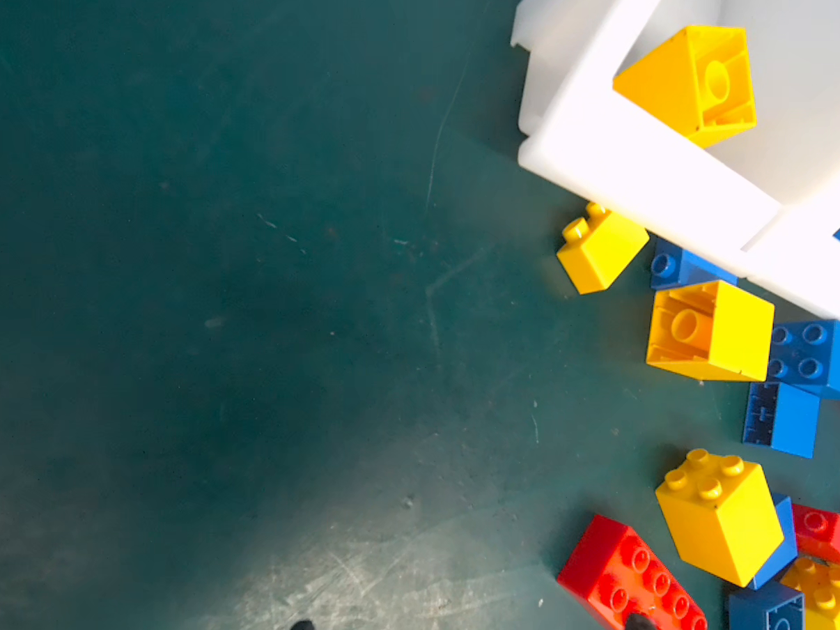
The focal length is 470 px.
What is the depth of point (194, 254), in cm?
12.6
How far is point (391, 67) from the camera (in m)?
0.150
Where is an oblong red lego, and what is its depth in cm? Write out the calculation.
Location: (625, 577)
Edges: (605, 628), (665, 567)
Apparent span = √((665 − 605)² + (628 − 567)²) = 86 px
True span ≈ 3.2 cm
Distance from the camera = focal length × true span / apparent span = 470 × 3.2 / 86 = 17.5 cm
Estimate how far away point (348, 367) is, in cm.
14.5
